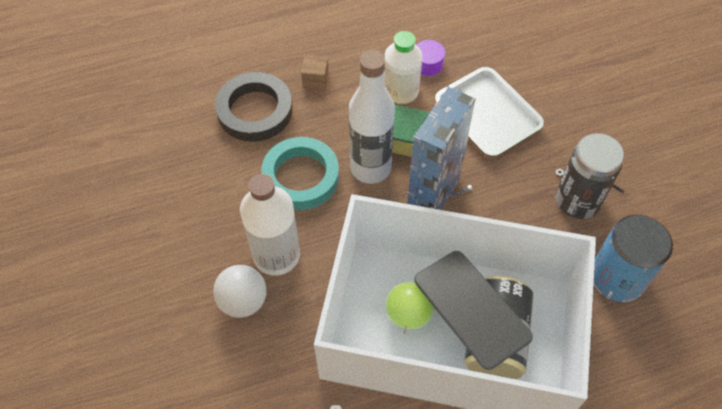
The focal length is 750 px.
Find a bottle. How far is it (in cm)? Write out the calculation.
Pixel: (270, 226)
Opposite edges: (245, 230), (294, 218)
Size in pixels = √((294 - 245)² + (230 - 218)²) = 50 px
Real size ≈ 6.1 cm
Distance = focal length × real size / size in pixels = 750 × 6.1 / 50 = 91.5 cm
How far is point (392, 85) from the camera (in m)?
1.131
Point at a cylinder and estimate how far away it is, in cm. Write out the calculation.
Pixel: (431, 57)
Opposite edges: (429, 40), (434, 74)
Size in pixels = √((434 - 429)² + (74 - 40)²) = 34 px
Real size ≈ 5.6 cm
Distance = focal length × real size / size in pixels = 750 × 5.6 / 34 = 123.5 cm
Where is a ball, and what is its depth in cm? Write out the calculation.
Pixel: (239, 290)
Opposite edges: (221, 273), (257, 309)
Size in pixels = √((257 - 221)² + (309 - 273)²) = 51 px
Real size ≈ 6.4 cm
Distance = focal length × real size / size in pixels = 750 × 6.4 / 51 = 94.1 cm
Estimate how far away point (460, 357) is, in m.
0.949
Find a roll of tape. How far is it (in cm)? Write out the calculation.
Pixel: (256, 127)
Opposite edges: (216, 113), (291, 100)
Size in pixels = √((291 - 216)² + (113 - 100)²) = 76 px
Real size ≈ 11.4 cm
Distance = focal length × real size / size in pixels = 750 × 11.4 / 76 = 112.5 cm
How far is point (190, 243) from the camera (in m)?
1.037
